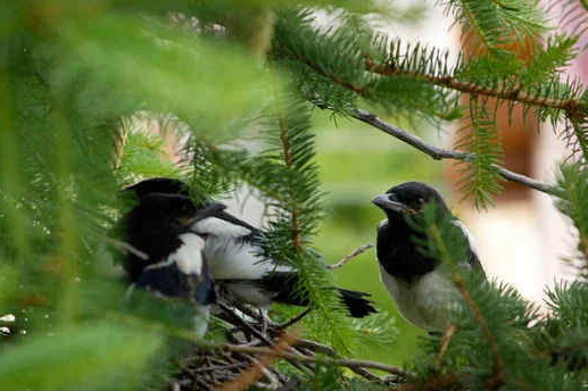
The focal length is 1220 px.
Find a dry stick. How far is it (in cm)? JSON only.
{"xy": [439, 150], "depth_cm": 102.6}
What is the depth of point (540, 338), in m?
0.823
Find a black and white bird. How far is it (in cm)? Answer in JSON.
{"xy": [245, 258], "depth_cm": 116.0}
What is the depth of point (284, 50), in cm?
82.9
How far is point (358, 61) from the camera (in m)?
0.822
